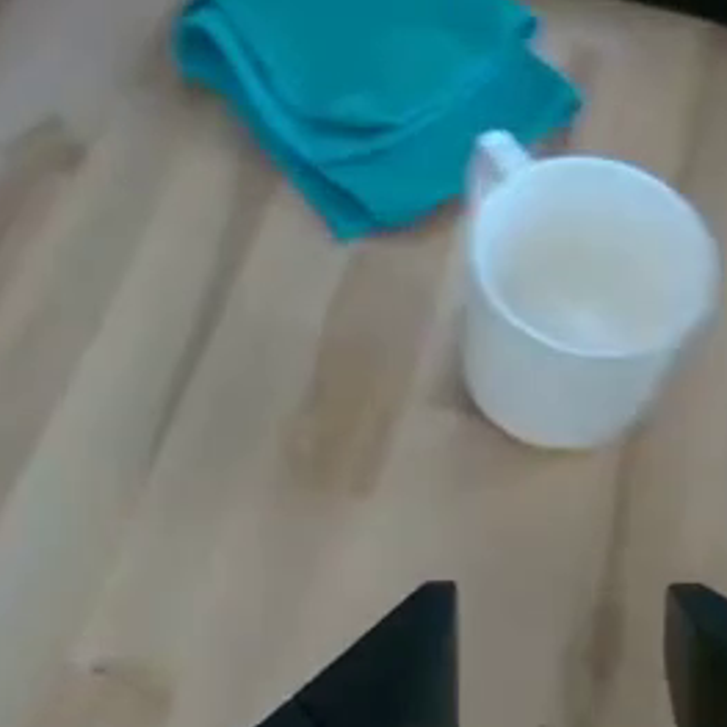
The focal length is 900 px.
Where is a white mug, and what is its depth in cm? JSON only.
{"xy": [570, 288], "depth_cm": 35.5}
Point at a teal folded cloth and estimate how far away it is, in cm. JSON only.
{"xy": [380, 84], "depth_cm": 43.5}
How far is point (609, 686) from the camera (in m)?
0.344
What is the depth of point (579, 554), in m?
0.364
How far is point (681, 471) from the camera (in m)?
0.385
